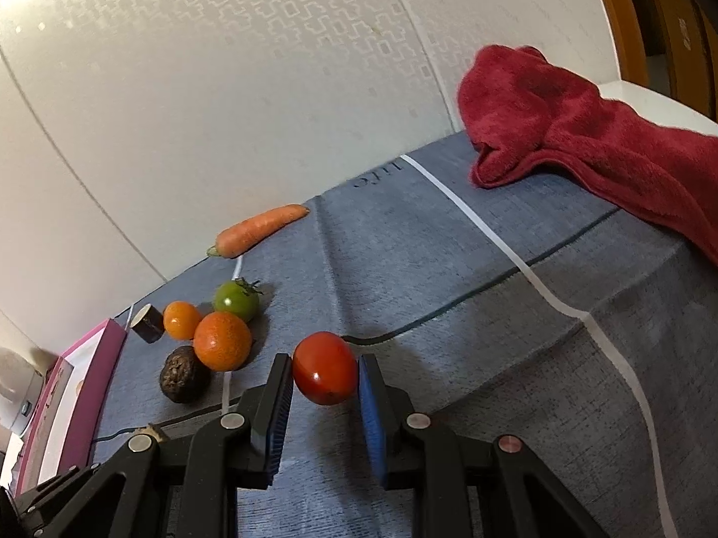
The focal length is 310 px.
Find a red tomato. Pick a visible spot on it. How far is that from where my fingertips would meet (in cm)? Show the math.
Where the fingertips would meet: pixel (327, 365), depth ≈ 12.9 cm
Red tomato: pixel (324, 363), depth ≈ 11.1 cm
Forward = object depth - fingertip depth = 11.1 - 12.9 = -1.8 cm
Right of the fingertips ≈ -0.1 cm
Down from the fingertips ≈ -0.6 cm
Distance = √(forward² + right² + down²) = √((-1.8)² + (-0.1)² + (-0.6)²) = 1.9 cm
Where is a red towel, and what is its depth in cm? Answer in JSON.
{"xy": [527, 112], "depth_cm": 18.1}
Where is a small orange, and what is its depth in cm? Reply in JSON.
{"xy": [223, 340], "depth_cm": 17.7}
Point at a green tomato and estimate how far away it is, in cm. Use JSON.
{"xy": [237, 297], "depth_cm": 20.4}
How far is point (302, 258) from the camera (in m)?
0.245
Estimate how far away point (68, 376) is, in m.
0.344
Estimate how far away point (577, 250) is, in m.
0.127
